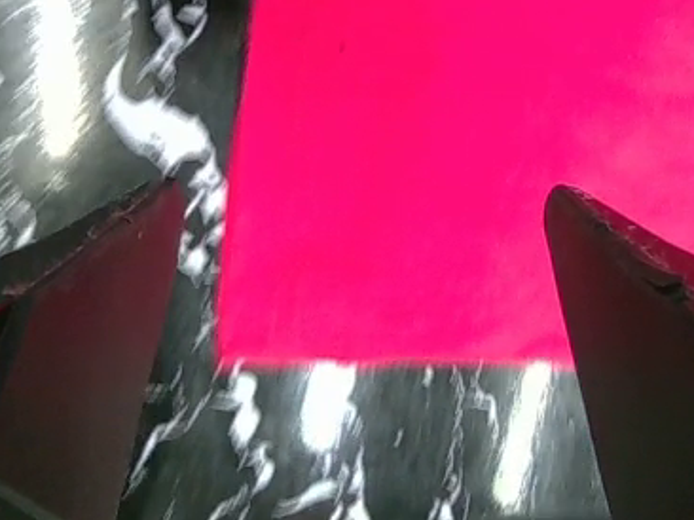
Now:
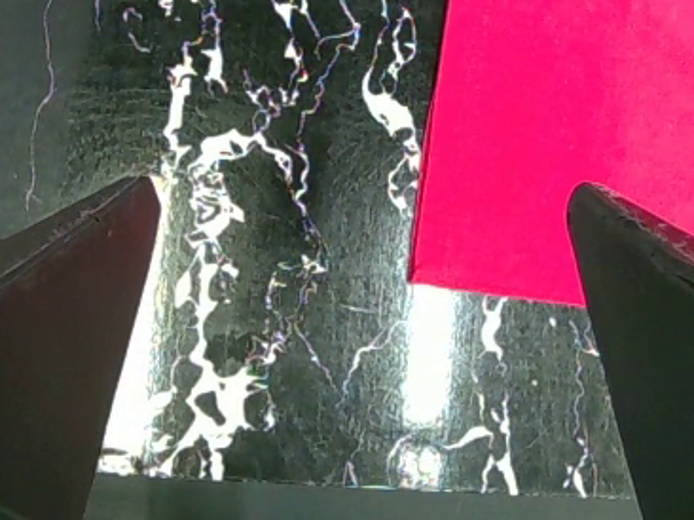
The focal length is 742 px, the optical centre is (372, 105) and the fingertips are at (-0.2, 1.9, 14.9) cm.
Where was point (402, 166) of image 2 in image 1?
[197, 208]
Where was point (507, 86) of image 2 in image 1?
[376, 75]
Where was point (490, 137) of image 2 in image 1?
[344, 157]
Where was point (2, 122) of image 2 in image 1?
out of view
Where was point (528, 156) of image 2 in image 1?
[408, 180]
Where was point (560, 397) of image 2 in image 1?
[432, 444]
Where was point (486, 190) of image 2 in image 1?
[337, 233]
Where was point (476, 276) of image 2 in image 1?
[322, 343]
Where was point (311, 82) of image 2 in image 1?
[11, 89]
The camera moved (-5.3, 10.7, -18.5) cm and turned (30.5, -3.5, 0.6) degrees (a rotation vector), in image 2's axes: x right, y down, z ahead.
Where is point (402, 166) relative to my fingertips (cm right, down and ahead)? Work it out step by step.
Match in image 1: (197, 208)
Lens distortion: small
With the camera's turn undone = (197, 208) rotated by (-30.5, 3.5, -0.6) degrees = (210, 690)
Shift in y = 690 - 166 = 524 px
Pixels from centre = 690 - 105 = 585 px
Depth = (focal length * move down - pixels from centre * move ahead) / shift = (742 * 10.7 - 585 * (-18.5)) / 524 = (7939.4 - (-10822.5)) / 524 = 18761.9 / 524 = 35.8 cm
Right of the camera = (x - centre x) * depth / focal length = (402 - 372) * 35.8 / 742 = 1.4 cm
Down from the camera = (y - centre y) * depth / focal length = (166 - 105) * 35.8 / 742 = 2.9 cm
From the fingertips = (right, down, depth) - fingertips = (1.4, 2.9, 35.8) - (-0.2, 1.9, 14.9) = (1.6, 1.0, 20.9) cm
If I closed now, would that point be between the fingertips? no
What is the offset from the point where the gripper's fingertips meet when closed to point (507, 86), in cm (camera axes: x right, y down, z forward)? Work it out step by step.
Match in image 1: (376, 75)
Lens distortion: small
With the camera's turn undone = (376, 75) rotated by (-30.5, 3.5, -0.6) degrees = (428, 503)
Shift in y = 503 - 86 = 417 px
Pixels from centre = 503 - 105 = 398 px
Depth = (focal length * move down - pixels from centre * move ahead) / shift = (742 * 10.7 - 398 * (-18.5)) / 417 = (7939.4 - (-7363)) / 417 = 15302.4 / 417 = 36.7 cm
Right of the camera = (x - centre x) * depth / focal length = (507 - 372) * 36.7 / 742 = 6.7 cm
Down from the camera = (y - centre y) * depth / focal length = (86 - 105) * 36.7 / 742 = -0.9 cm
From the fingertips = (right, down, depth) - fingertips = (6.7, -0.9, 36.7) - (-0.2, 1.9, 14.9) = (6.9, -2.8, 21.8) cm
If I closed now, would that point be between the fingertips? no
